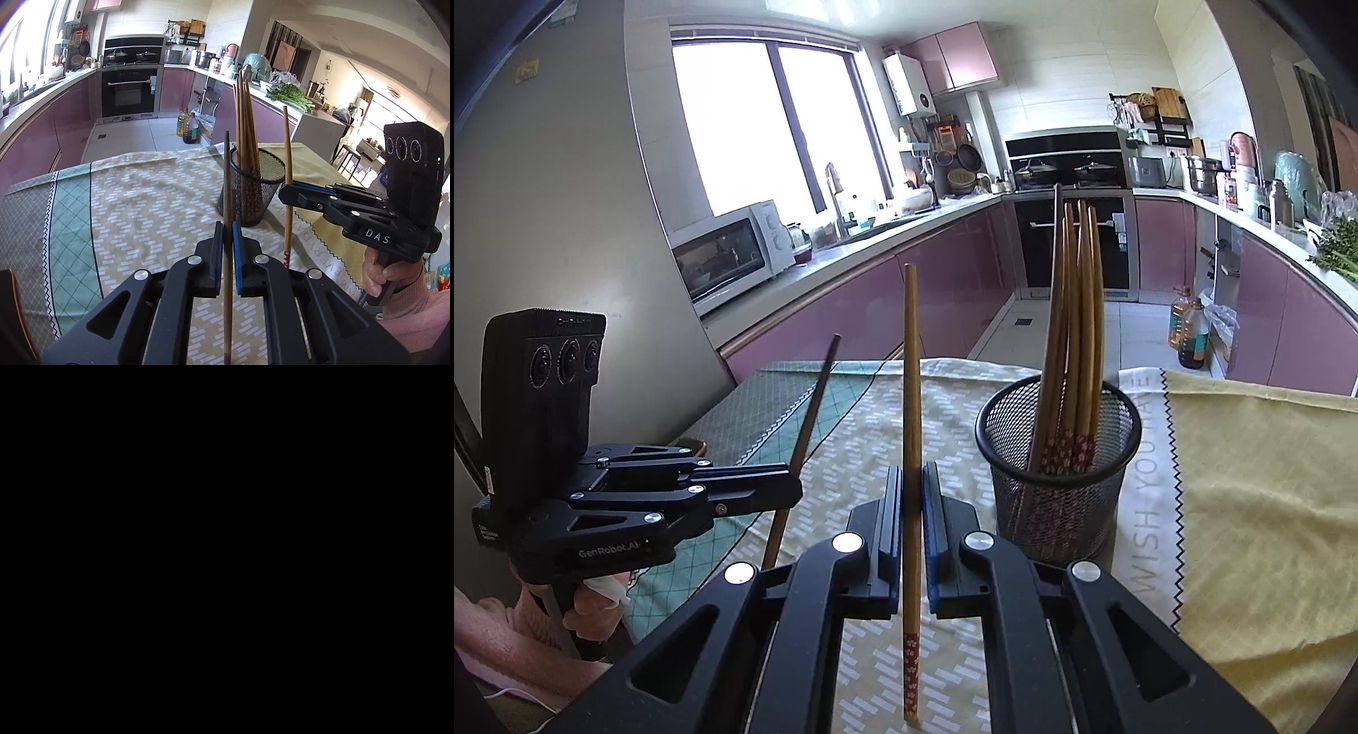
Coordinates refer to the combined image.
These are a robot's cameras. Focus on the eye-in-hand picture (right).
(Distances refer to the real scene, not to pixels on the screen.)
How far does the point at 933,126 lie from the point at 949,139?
0.522 ft

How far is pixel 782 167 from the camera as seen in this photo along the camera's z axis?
1.399 m

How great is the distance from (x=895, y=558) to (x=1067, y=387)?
0.479 ft

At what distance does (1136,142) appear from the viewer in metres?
1.562

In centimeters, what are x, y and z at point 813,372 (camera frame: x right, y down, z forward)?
(-14.2, -2.8, 50.6)

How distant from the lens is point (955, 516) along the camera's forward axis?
3.60 inches

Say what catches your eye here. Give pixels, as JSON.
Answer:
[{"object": "mesh holder", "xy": [1059, 486]}]

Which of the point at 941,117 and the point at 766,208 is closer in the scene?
the point at 766,208

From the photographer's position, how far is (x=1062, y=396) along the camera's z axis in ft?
0.609

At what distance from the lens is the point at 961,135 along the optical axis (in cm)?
219.1

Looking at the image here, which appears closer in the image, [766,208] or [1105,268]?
[766,208]

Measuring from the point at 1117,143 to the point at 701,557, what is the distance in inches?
111.71

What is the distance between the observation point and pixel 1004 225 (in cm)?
206.7

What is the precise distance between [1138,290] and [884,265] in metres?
1.783

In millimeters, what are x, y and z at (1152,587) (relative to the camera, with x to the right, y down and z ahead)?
(148, 119, 145)

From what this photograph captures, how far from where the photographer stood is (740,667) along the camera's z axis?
0.045 meters

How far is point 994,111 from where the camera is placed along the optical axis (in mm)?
1995

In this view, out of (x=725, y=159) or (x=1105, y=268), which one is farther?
(x=1105, y=268)
